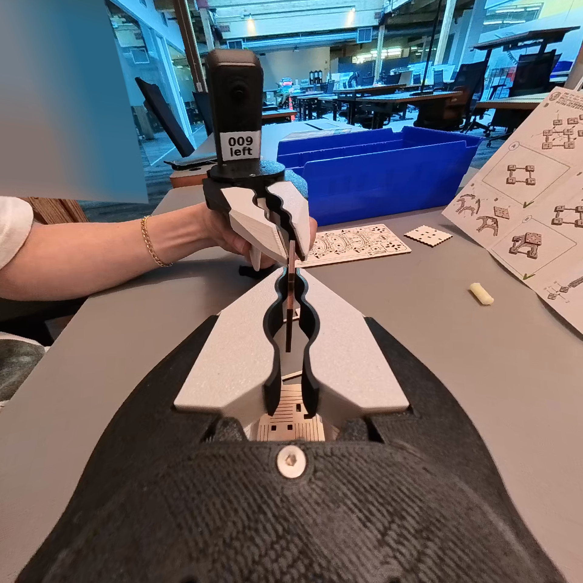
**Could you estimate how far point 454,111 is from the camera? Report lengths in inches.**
109.5 in

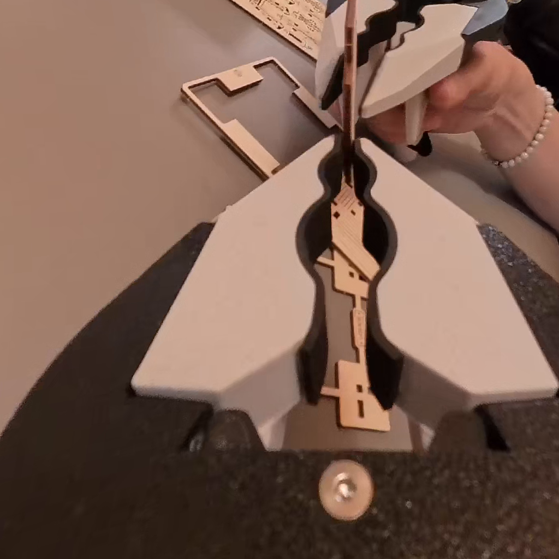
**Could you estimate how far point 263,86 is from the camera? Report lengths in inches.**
10.1 in

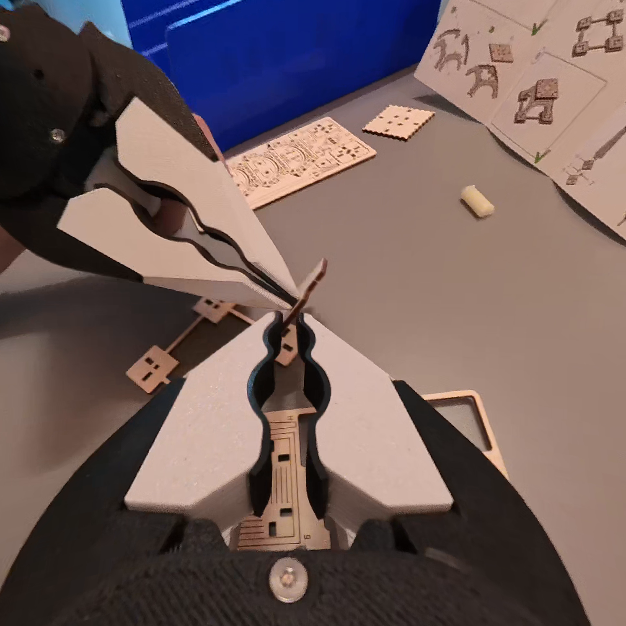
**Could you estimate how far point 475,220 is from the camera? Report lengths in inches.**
9.7 in

